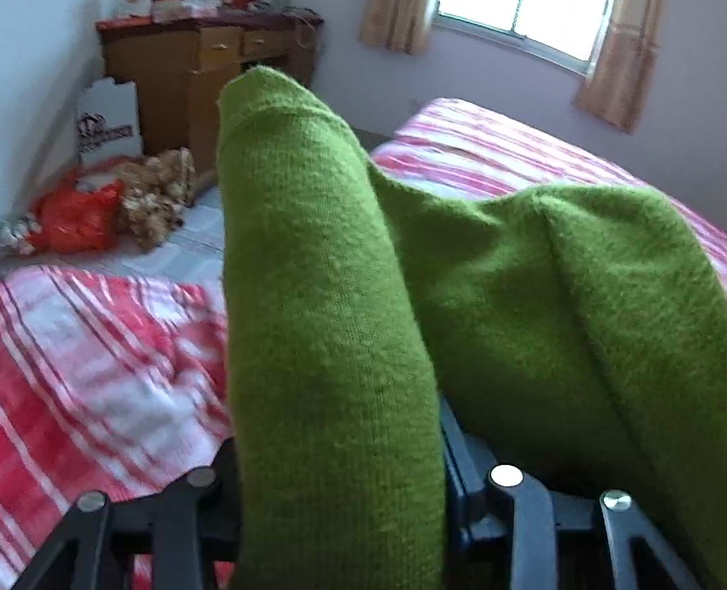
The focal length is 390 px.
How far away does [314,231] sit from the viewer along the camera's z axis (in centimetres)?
9.5

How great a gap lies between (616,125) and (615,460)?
2.199 m

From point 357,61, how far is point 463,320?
7.385ft

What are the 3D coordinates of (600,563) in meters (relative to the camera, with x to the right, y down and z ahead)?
(0.049, 0.054, 0.053)

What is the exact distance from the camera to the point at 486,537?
64 mm

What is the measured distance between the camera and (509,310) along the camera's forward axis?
128 millimetres

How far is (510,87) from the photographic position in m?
1.794

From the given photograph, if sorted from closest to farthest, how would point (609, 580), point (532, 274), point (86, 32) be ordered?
point (609, 580) → point (532, 274) → point (86, 32)

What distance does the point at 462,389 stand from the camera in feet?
0.396

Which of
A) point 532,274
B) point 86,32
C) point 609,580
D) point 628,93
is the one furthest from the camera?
point 628,93

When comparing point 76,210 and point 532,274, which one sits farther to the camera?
point 76,210

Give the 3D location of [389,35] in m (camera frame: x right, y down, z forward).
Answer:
(0.149, -1.396, 1.724)

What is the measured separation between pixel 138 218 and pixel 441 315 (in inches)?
50.54

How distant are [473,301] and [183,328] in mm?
208

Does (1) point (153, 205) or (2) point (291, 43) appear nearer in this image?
(1) point (153, 205)

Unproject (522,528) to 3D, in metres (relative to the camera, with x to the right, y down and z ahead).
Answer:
(0.031, 0.045, 0.060)

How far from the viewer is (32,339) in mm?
197

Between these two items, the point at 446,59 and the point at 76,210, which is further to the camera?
the point at 446,59

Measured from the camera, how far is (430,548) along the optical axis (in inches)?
2.57

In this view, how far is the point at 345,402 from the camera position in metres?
0.073

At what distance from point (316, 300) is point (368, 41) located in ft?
7.157

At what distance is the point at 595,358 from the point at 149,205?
4.417 feet

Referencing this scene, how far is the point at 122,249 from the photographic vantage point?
3.693ft
